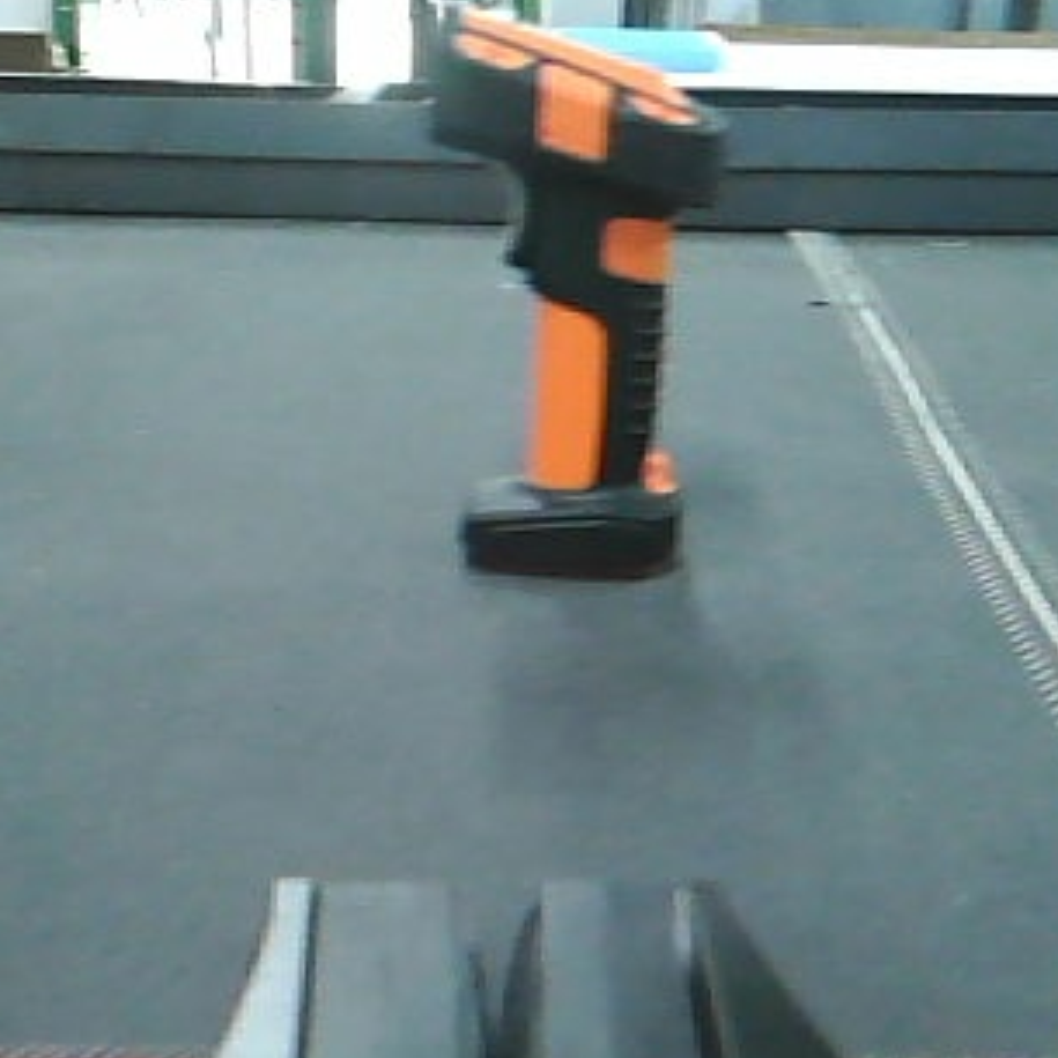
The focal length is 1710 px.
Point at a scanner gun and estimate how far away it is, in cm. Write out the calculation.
Location: (584, 296)
Opposite edges: (526, 578), (585, 47)
Apparent size = sqrt((585 - 526)**2 + (578 - 47)**2) = 534 px
Physical size ~ 17.0 cm
Depth = focal length * physical size / apparent size = 1710 * 17.0 / 534 = 54.4 cm
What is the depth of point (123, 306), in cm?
95.5
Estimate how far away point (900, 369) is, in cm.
82.1
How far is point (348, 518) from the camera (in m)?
0.63
